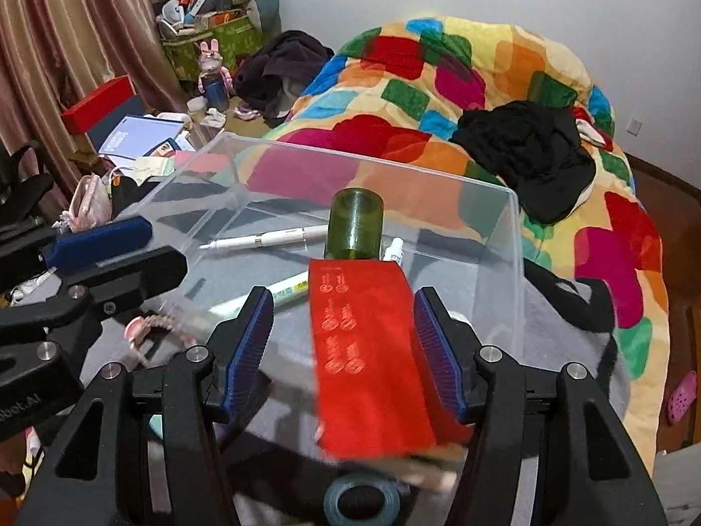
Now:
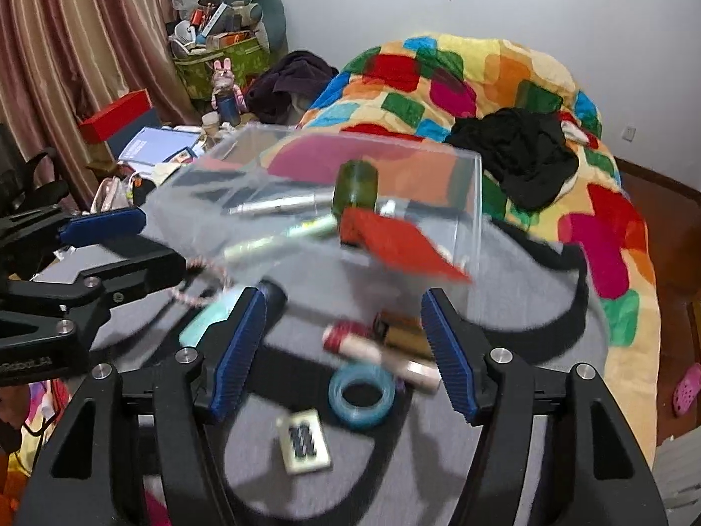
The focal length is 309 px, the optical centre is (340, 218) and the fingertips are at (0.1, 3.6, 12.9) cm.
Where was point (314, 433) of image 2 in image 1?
out of view
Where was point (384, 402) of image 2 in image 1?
[388, 512]
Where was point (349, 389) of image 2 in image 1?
[346, 497]
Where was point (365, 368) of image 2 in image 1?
[364, 475]
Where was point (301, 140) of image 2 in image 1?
[288, 151]
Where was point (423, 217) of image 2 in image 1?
[438, 256]
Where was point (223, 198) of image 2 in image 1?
[197, 225]
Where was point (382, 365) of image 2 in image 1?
[383, 471]
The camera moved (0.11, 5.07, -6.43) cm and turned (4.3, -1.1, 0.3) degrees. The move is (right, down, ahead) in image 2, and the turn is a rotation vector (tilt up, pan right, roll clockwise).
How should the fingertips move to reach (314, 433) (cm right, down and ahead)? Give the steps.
In image 1: out of view, so can't triangulate
Depth by eye ≈ 13.8 cm
Right of the camera ≈ -1.4 cm
Down from the camera ≈ 11.7 cm
Offset = (right, down, depth) − fingertips = (-1.4, 11.7, 13.8) − (0.1, 3.6, 12.9) = (-1.5, 8.1, 0.9) cm
Between the fingers? no
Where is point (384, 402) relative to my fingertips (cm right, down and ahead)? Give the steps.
In image 1: (388, 512)
Lens distortion: too large to triangulate
Depth by eye ≈ 15.3 cm
Right of the camera ≈ 2.5 cm
Down from the camera ≈ 10.5 cm
Offset = (right, down, depth) − fingertips = (2.5, 10.5, 15.3) − (0.1, 3.6, 12.9) = (2.4, 6.9, 2.4) cm
Between the fingers? no
